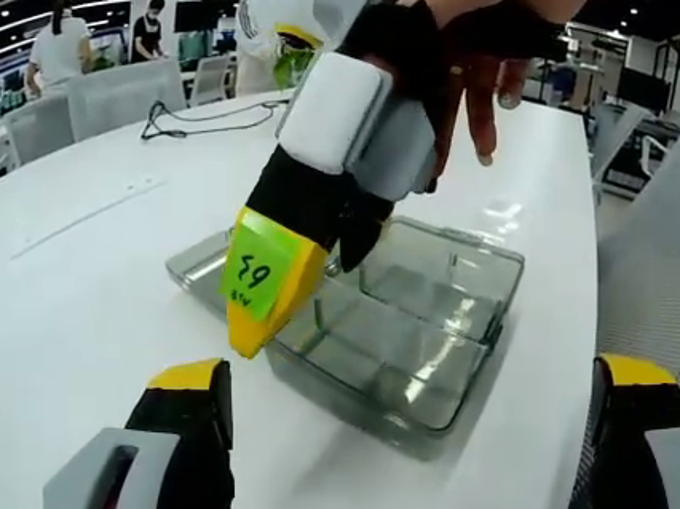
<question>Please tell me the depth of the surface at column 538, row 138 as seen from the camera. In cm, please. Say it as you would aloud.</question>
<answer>Seventy-five centimetres.</answer>
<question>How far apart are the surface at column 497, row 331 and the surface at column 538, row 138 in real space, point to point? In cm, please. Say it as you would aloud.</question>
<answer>Eighty-one centimetres.</answer>
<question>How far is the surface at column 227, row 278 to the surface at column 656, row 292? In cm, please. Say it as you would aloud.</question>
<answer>Thirty-two centimetres.</answer>
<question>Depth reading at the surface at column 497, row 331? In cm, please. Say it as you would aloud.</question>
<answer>Eighteen centimetres.</answer>
